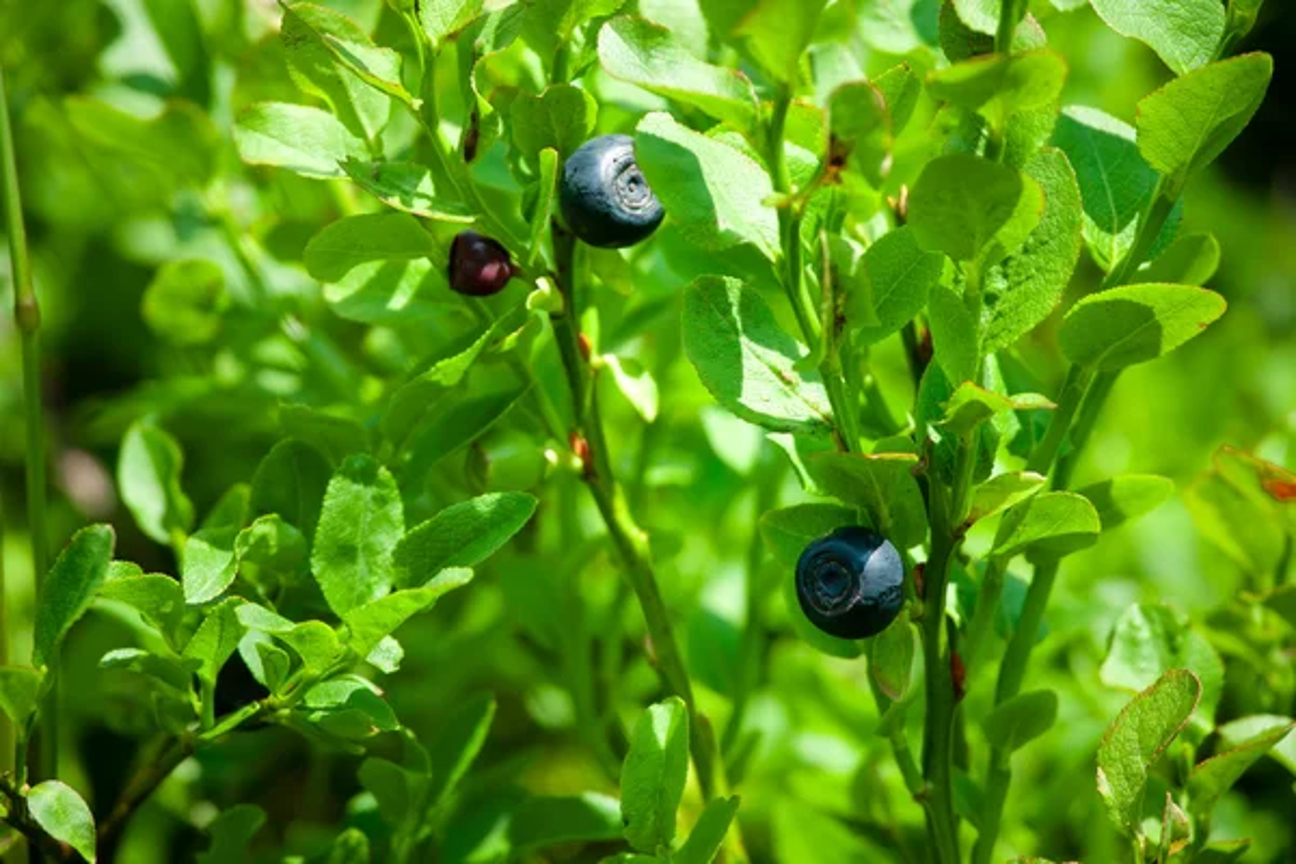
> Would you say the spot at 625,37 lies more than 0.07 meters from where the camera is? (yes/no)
yes
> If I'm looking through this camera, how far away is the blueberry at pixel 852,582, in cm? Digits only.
15.0
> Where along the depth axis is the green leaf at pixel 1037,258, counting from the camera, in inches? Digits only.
6.1
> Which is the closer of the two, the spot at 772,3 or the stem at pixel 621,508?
spot at 772,3
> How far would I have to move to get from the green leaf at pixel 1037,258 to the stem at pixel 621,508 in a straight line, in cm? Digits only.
4.4
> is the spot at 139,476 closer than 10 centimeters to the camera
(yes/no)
no
